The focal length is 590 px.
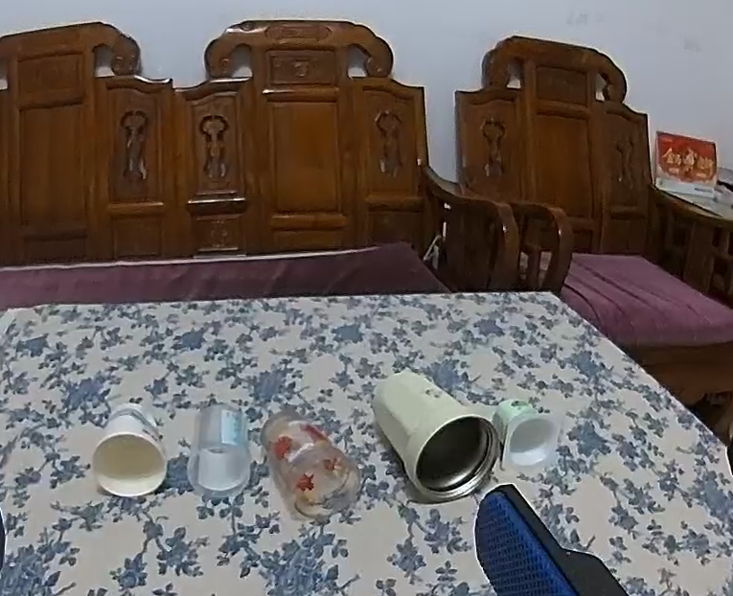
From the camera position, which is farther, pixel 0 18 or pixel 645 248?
pixel 645 248

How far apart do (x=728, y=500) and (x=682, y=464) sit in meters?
0.078

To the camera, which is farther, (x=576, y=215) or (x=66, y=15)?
(x=576, y=215)

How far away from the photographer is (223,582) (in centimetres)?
42.2

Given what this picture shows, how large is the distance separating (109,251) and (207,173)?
1.140 ft

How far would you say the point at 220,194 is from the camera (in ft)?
5.104

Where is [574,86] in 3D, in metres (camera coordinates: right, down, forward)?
(0.682, -0.660, 1.711)

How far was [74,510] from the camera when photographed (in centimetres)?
47.0

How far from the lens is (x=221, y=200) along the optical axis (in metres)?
1.557

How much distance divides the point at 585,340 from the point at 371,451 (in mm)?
471

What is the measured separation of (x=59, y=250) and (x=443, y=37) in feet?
4.179

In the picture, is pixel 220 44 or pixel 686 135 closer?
pixel 220 44

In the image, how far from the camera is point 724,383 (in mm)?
1351

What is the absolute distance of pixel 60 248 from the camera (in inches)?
58.29

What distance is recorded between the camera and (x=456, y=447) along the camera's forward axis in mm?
572

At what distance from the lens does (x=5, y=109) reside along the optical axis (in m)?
1.391

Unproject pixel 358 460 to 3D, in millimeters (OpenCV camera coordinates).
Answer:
(-5, 167, 594)

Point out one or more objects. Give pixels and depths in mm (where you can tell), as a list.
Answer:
- white paper cup (130, 465): 498 mm
- clear plastic cup (219, 460)
- cream steel-lined tumbler (437, 450)
- carved wooden sofa (148, 196): 1515 mm
- small white-green cup (526, 433): 590 mm
